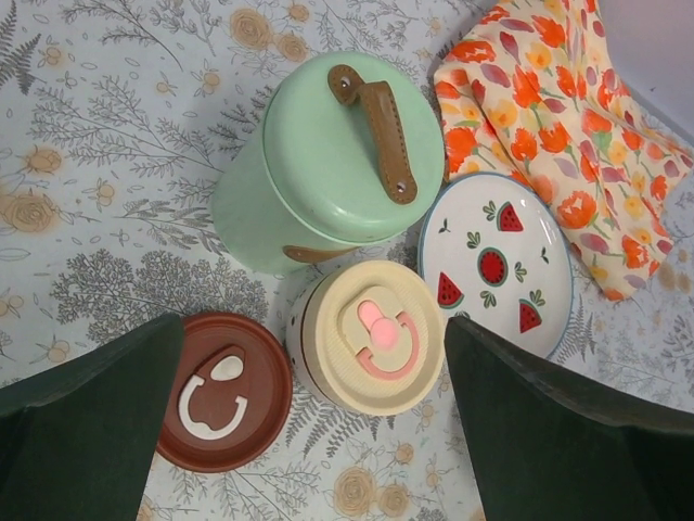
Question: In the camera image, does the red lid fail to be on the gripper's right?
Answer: Yes.

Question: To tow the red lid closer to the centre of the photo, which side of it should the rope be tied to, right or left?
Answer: Right.

